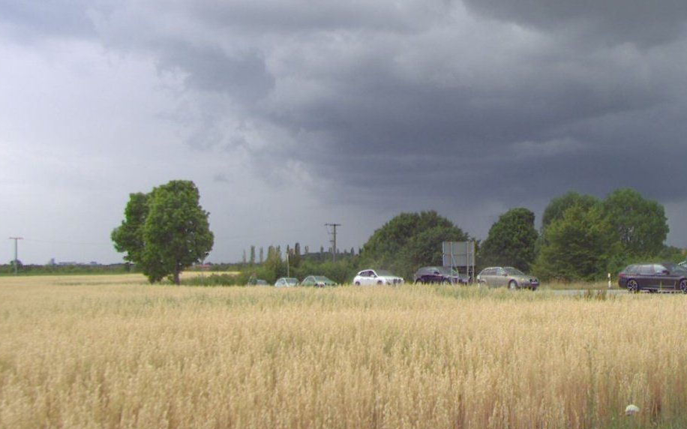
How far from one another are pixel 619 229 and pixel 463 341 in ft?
192

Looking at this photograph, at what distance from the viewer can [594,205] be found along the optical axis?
64676 millimetres

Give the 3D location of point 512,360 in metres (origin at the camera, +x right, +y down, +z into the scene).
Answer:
(1.51, 1.26, 6.54)

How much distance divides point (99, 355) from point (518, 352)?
11.3ft

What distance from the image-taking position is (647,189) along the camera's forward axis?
210 feet

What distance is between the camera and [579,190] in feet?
232

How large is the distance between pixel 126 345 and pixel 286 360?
6.53ft

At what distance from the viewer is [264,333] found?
6174 mm

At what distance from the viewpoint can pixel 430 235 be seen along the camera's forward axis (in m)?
73.3

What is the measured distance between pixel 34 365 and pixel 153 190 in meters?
54.2

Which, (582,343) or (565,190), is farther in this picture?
(565,190)

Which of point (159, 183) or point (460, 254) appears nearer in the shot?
point (460, 254)

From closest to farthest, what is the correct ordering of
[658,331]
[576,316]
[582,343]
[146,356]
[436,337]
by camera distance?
1. [146,356]
2. [582,343]
3. [436,337]
4. [658,331]
5. [576,316]

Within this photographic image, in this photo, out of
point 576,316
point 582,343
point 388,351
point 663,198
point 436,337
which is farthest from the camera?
point 663,198

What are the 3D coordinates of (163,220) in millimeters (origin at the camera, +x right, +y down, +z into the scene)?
(-12933, 445, 54811)

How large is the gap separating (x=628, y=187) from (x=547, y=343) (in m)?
60.7

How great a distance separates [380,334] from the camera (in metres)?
6.55

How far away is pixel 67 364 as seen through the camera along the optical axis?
188 inches

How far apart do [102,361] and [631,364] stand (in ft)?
14.4

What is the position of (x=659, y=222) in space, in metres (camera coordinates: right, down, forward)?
(26.38, 0.60, 60.75)

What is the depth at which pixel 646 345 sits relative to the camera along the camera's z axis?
6970 millimetres

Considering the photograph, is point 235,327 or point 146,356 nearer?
point 146,356

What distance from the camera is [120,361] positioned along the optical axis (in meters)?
4.99
